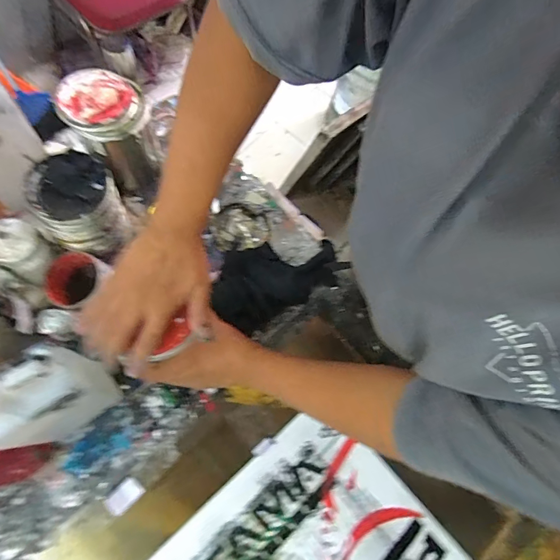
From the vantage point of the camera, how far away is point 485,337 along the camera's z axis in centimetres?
25.0

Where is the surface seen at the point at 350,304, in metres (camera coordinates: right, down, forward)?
(0.119, 0.042, 0.656)

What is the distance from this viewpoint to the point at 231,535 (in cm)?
52.3

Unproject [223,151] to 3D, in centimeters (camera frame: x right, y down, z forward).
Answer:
(-5.8, -13.3, 40.1)

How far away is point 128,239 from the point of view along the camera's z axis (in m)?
0.623

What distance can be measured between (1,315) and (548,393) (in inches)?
20.83

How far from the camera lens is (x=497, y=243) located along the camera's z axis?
0.235 meters

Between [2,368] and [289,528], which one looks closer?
[2,368]

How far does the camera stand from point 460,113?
24.7 cm

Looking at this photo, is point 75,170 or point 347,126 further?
point 347,126

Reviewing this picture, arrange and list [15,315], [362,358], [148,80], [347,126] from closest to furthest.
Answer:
1. [15,315]
2. [362,358]
3. [347,126]
4. [148,80]

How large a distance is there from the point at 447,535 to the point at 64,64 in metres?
2.246

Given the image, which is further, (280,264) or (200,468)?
(280,264)

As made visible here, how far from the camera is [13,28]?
5.205ft

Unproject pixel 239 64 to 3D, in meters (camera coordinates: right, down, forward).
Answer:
(-0.038, -0.200, 0.361)

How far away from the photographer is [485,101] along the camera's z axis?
9.09 inches

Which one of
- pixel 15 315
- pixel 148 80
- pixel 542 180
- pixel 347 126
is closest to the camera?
pixel 542 180

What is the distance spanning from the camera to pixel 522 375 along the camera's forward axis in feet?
0.773

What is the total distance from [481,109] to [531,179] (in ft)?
0.176

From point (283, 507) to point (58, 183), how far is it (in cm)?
52.7

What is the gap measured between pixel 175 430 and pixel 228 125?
419 mm

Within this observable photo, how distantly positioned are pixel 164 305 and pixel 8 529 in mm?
368

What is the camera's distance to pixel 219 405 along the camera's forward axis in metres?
0.575
